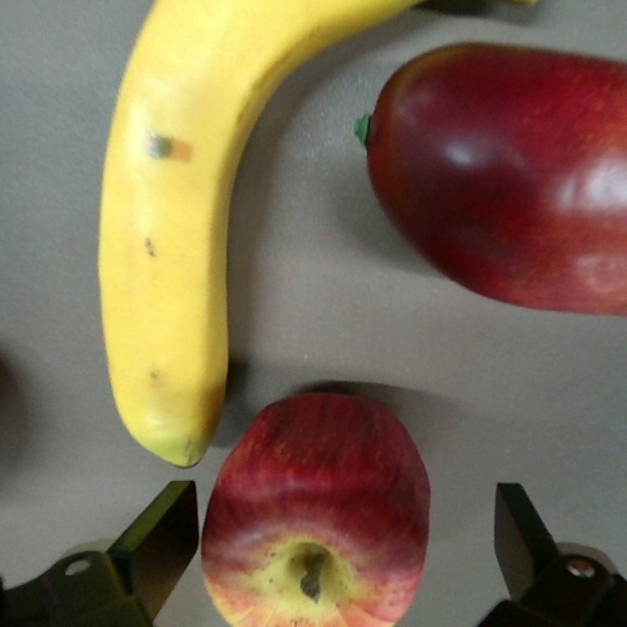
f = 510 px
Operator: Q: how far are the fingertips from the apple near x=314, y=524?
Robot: 0.039m
